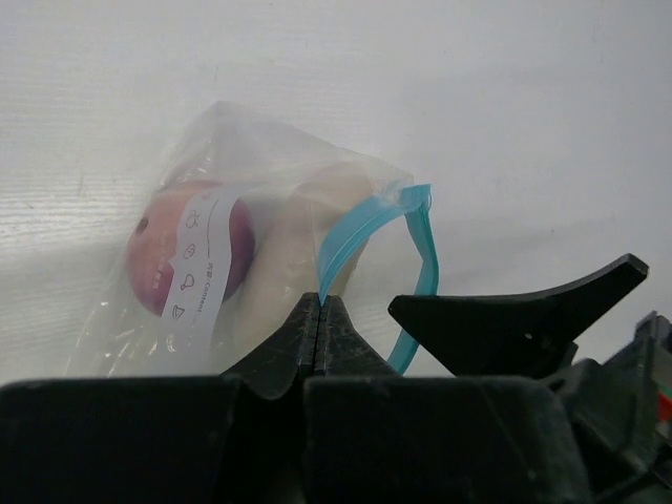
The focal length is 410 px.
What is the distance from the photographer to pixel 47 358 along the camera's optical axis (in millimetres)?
238

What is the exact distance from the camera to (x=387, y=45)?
1.042ft

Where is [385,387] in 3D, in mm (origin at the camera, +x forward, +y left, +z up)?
(34, -4, -11)

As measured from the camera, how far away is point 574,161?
1.325 feet

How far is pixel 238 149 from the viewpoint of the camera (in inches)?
10.88

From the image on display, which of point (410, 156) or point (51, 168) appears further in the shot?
point (410, 156)

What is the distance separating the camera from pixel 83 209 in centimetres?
24.2

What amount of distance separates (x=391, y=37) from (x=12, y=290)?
30.8cm

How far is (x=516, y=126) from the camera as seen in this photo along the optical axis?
37.2 cm

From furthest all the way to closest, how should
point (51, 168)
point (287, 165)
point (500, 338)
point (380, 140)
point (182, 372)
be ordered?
point (380, 140) → point (287, 165) → point (182, 372) → point (51, 168) → point (500, 338)

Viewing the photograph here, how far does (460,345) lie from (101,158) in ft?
0.766

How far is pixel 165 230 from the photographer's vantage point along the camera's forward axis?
214mm

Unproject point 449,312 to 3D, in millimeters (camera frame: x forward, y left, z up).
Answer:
(212, -57, -28)

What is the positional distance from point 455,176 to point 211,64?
20.7cm

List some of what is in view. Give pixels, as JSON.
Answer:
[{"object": "blue zipper", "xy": [347, 237]}]

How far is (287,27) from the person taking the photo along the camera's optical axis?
286 millimetres

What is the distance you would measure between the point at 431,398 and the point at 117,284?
26.1 centimetres

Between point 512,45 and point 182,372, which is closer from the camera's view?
point 182,372
